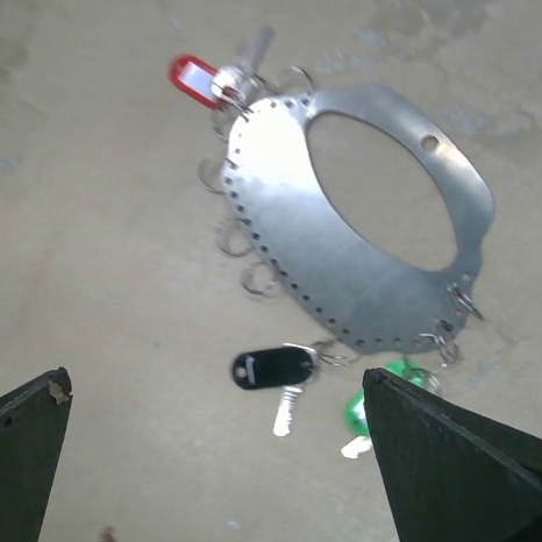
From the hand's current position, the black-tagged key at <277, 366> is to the right.
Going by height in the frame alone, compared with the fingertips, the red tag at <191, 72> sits higher.
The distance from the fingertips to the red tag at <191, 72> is 24 cm.
